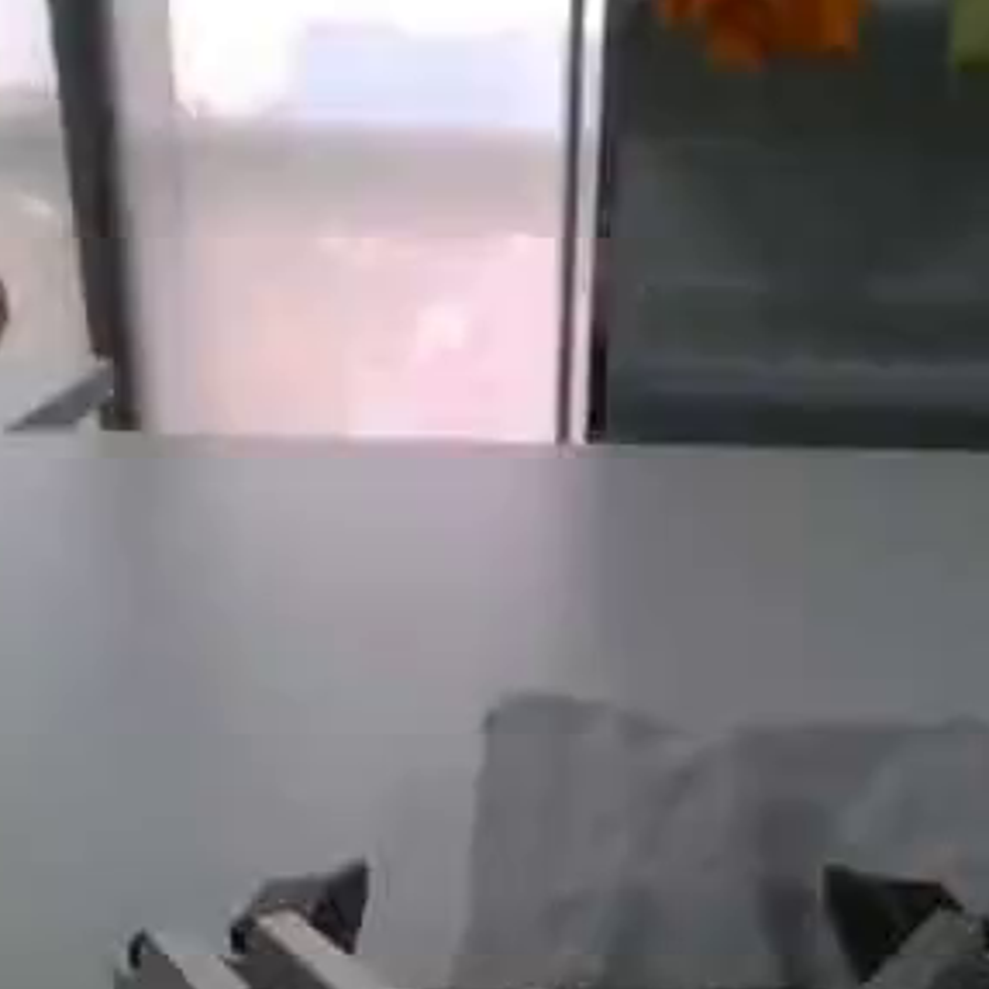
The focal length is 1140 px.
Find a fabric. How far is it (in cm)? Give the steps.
Position in the image: (814, 22)
Edge pixels: (659, 15), (859, 15)
Apparent size = 859 - 659 = 200 px
Physical size: about 17.6 cm
Distance from the camera = focal length * physical size / apparent size = 1140 * 17.6 / 200 = 100.3 cm
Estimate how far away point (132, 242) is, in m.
1.68
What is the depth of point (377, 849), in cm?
28.0
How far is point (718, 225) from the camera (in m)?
1.44
